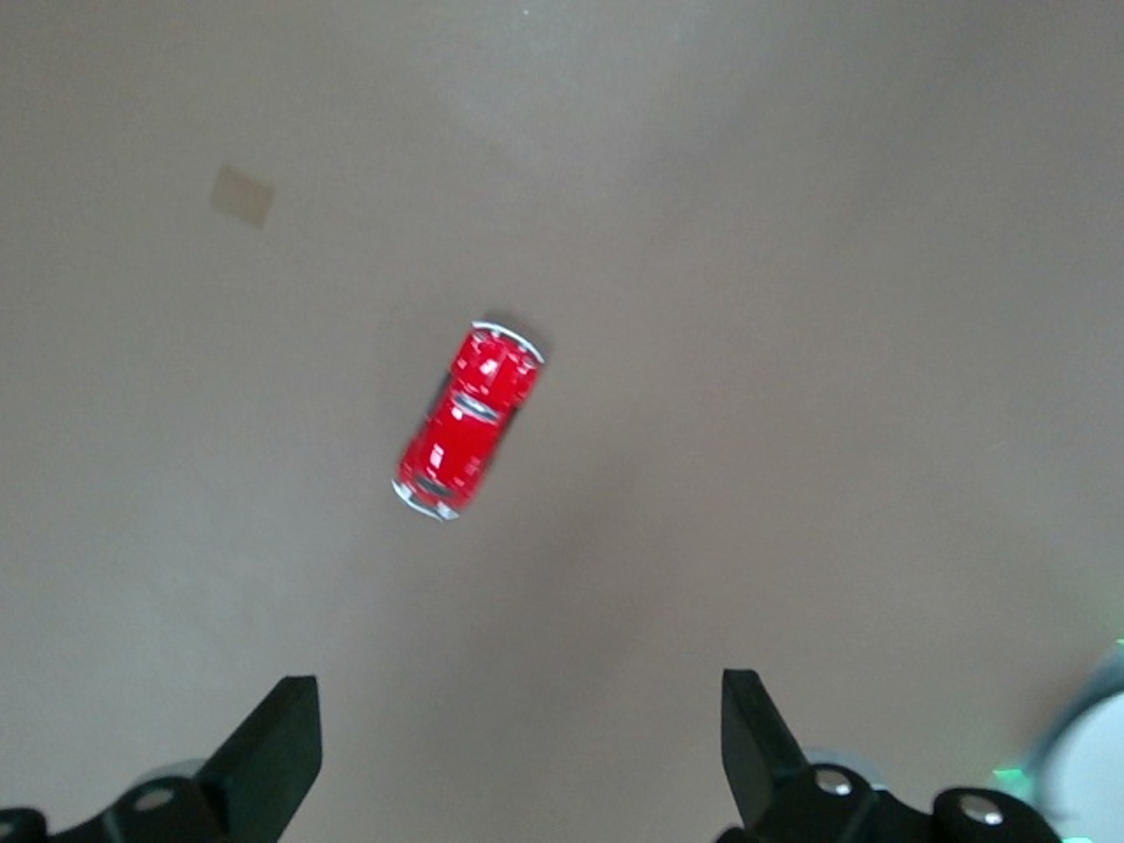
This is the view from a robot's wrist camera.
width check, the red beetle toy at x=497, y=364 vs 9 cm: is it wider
no
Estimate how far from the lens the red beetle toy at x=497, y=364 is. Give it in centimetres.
~37.5 cm
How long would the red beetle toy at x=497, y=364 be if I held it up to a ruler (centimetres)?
~12.2 cm
